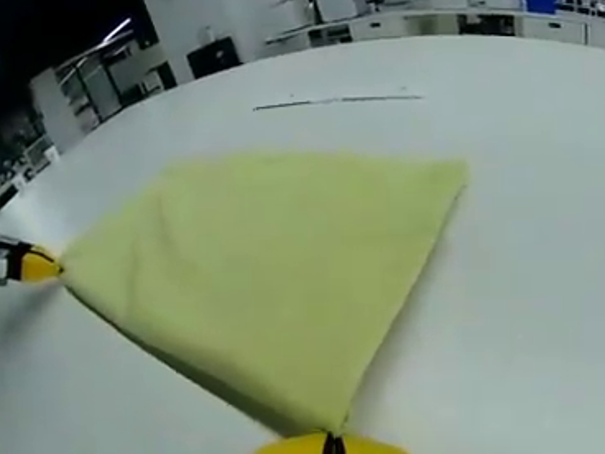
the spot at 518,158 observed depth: 25 centimeters
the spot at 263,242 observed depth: 23 centimeters
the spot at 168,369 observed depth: 18 centimeters
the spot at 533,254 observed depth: 17 centimeters
